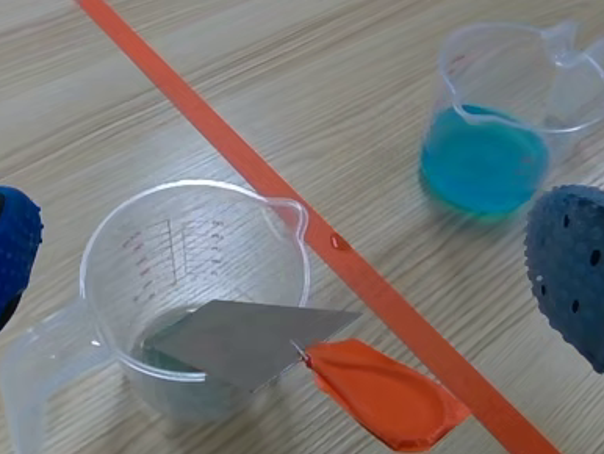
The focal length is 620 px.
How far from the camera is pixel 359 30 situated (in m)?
0.501

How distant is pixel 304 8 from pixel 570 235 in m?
0.451

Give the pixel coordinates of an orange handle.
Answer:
(387, 396)

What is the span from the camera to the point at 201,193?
276 millimetres

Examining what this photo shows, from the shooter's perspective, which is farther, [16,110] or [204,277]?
[16,110]

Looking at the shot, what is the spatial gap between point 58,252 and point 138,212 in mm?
102

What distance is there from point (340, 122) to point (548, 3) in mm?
253

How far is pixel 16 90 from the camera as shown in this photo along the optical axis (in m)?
0.420

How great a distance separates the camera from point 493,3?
1.780 feet

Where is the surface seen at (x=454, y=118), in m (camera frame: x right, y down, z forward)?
(0.084, -0.061, 0.348)

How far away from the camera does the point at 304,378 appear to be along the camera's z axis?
32.0 centimetres

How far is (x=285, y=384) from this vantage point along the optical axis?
316 mm

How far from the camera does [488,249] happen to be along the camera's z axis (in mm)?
381

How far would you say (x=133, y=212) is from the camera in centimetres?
27.0

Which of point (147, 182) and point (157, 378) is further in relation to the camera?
point (147, 182)

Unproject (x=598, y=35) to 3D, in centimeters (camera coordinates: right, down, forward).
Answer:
(24.5, -16.0, 52.7)

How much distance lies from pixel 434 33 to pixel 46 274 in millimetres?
356

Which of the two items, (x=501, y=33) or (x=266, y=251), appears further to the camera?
(x=501, y=33)
